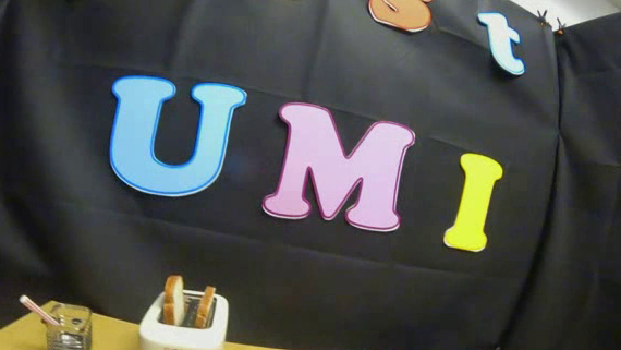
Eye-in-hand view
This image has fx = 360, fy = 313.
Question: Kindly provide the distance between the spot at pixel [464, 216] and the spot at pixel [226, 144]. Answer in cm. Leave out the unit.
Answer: 67.2

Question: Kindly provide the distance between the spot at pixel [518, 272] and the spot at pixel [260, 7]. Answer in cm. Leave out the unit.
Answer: 118.5

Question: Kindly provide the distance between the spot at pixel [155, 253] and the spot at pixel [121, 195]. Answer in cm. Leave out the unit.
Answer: 16.6

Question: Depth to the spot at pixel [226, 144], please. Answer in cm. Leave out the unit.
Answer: 77.4

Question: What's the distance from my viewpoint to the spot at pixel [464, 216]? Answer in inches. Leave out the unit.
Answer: 36.8

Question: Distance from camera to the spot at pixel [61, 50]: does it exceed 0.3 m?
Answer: Yes

